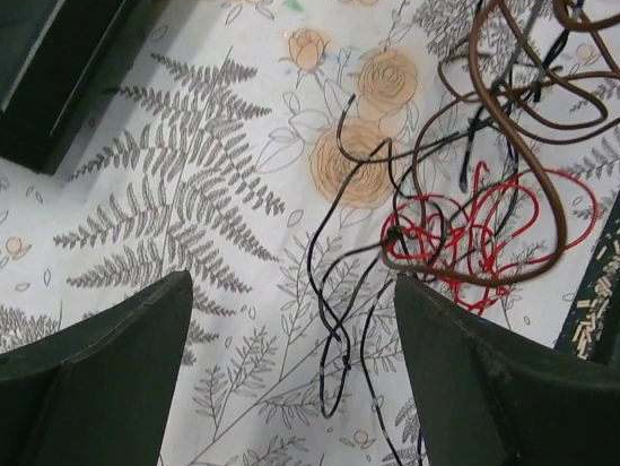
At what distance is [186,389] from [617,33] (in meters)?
0.252

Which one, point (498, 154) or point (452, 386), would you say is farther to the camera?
point (498, 154)

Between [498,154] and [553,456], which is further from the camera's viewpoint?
[498,154]

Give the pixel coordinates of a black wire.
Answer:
(340, 335)

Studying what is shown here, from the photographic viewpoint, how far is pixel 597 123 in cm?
20.1

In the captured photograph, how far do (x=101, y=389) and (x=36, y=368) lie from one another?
1.7 cm

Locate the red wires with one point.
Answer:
[476,233]

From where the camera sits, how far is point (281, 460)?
0.195 metres

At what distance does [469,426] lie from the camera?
89mm

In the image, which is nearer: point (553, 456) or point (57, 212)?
point (553, 456)

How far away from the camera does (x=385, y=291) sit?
0.198 meters

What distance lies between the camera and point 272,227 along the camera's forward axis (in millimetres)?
198

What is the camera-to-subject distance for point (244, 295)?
0.647 ft

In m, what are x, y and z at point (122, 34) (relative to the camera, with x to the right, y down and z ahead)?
(-0.075, -0.079, 0.173)

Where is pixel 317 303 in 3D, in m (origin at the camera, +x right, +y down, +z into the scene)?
(0.003, 0.031, 0.197)

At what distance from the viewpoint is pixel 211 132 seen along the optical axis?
19.9cm

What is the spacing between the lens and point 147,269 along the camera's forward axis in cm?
19.7

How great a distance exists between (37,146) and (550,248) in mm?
217

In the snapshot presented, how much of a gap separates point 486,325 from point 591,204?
13.6 cm
